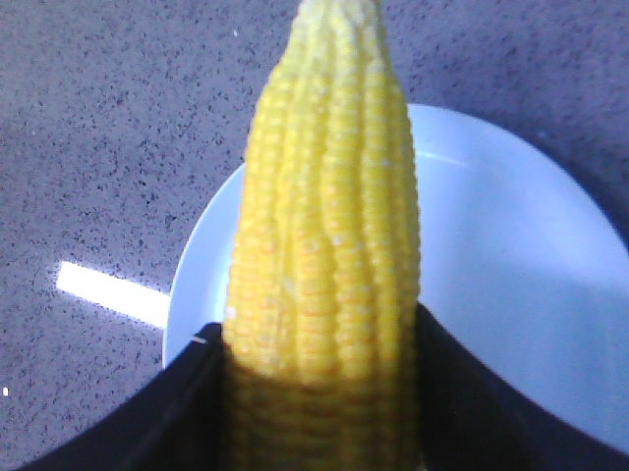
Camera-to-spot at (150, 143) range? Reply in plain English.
In this image, the depth of the spot at (150, 143) is roughly 11 inches.
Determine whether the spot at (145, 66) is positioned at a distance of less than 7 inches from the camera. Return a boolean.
false
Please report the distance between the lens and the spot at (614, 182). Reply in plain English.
From the viewpoint of this photo, the spot at (614, 182) is 6 inches away.
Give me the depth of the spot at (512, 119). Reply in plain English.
The z-distance from the camera to the spot at (512, 119) is 7 inches.
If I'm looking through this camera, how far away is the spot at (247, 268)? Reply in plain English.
The estimated depth of the spot at (247, 268) from the camera is 4 inches.
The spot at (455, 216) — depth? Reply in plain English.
The depth of the spot at (455, 216) is 7 inches.
